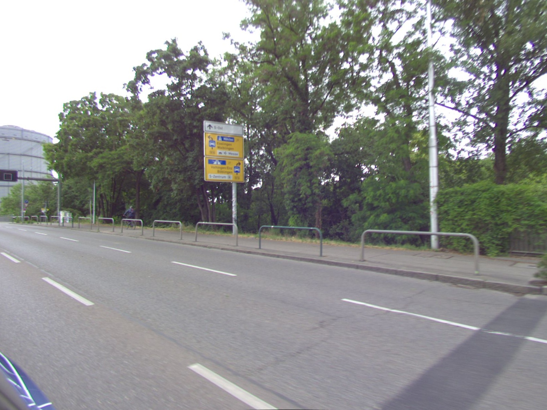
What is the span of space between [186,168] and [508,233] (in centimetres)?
1687

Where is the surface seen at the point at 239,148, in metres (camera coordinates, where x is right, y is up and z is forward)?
(-1.88, 3.14, 19.48)

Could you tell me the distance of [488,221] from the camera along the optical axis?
1097cm

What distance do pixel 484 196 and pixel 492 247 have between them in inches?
66.7

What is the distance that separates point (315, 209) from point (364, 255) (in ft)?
22.4

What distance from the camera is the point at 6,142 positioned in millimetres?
32566

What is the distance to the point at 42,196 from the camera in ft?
219

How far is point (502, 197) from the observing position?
10.6 meters

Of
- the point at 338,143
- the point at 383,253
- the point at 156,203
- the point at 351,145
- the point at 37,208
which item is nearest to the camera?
the point at 383,253

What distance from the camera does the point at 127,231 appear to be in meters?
24.4

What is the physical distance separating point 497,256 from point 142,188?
33129 mm

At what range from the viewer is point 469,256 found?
391 inches

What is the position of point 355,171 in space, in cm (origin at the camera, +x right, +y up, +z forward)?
(740, 294, 3053)

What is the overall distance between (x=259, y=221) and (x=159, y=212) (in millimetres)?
17653

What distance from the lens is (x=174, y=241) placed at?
16.7 meters

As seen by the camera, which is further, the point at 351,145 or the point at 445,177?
the point at 351,145

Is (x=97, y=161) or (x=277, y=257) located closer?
(x=277, y=257)

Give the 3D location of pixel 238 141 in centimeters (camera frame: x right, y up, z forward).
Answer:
(-199, 352, 1945)

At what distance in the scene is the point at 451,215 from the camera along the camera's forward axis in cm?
1176

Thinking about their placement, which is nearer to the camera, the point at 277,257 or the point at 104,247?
the point at 277,257

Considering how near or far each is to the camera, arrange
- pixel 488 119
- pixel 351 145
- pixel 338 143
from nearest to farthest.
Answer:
1. pixel 488 119
2. pixel 338 143
3. pixel 351 145

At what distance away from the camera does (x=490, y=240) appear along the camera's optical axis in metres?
10.7

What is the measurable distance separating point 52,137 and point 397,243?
1332 inches
